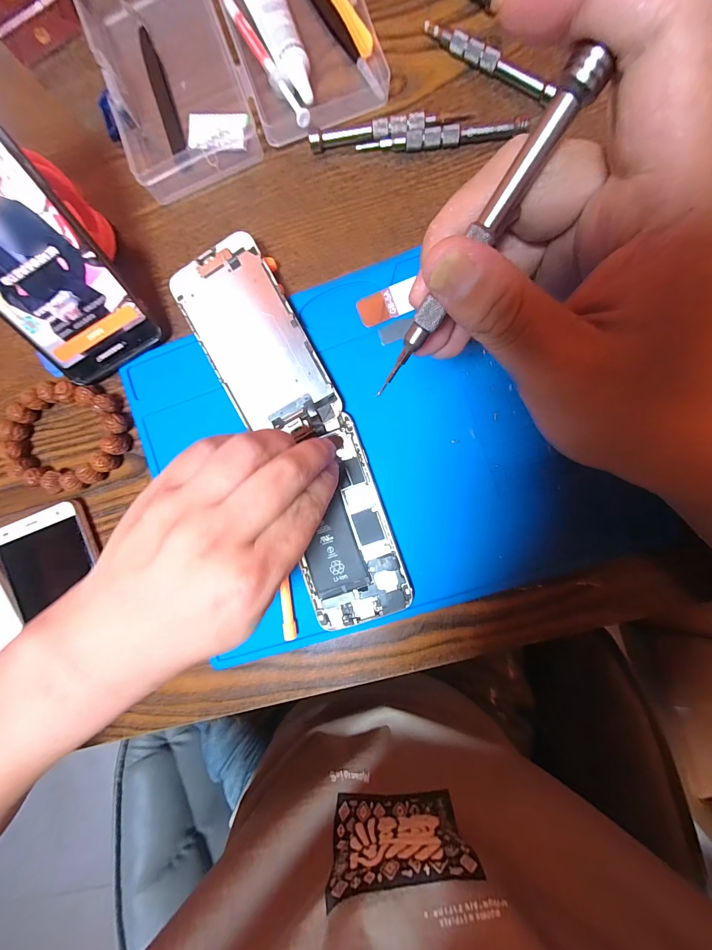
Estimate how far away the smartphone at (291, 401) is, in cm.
23.0
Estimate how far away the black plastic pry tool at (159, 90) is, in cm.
24.1
